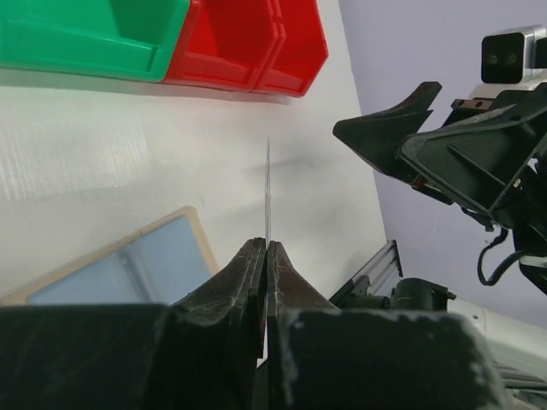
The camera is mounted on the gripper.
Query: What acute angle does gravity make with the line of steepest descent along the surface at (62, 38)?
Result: approximately 35°
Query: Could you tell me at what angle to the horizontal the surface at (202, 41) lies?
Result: approximately 2°
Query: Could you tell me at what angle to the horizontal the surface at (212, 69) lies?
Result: approximately 56°
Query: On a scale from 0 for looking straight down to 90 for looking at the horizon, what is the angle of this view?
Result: approximately 54°
